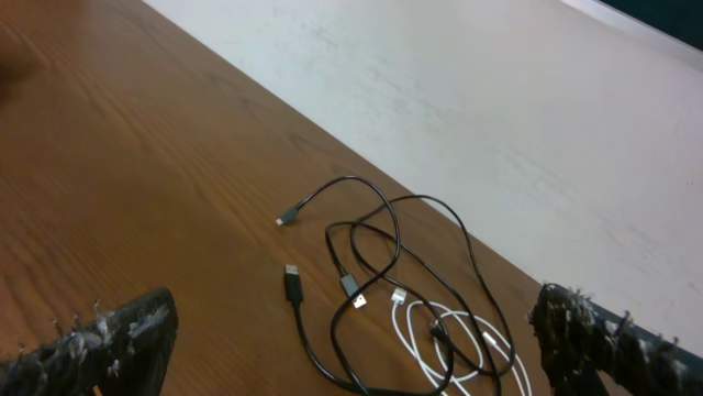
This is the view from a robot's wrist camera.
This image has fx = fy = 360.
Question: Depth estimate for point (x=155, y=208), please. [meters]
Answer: It's 0.329 meters away.

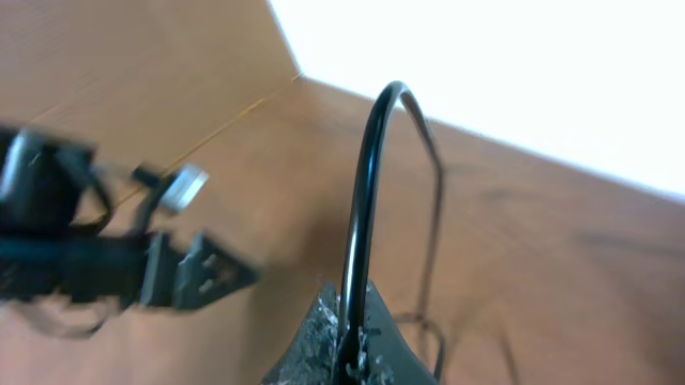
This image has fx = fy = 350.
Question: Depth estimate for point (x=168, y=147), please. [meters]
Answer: It's 0.772 meters away.

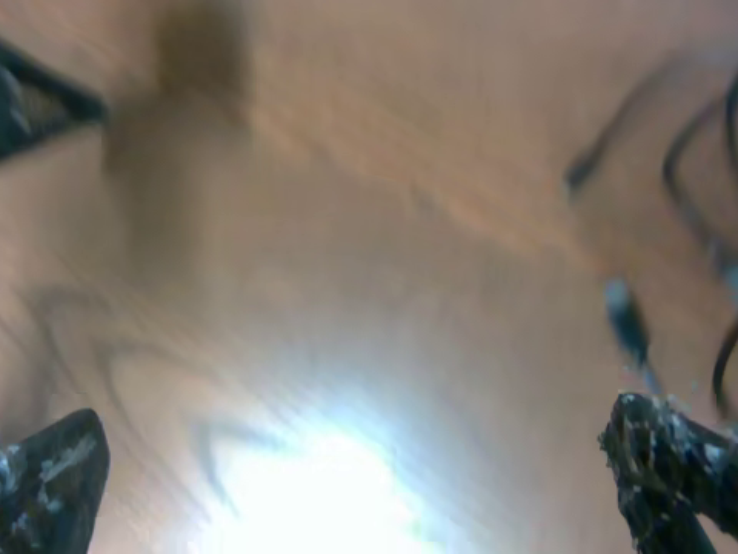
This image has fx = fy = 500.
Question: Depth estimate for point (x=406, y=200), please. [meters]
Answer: It's 0.347 meters away.

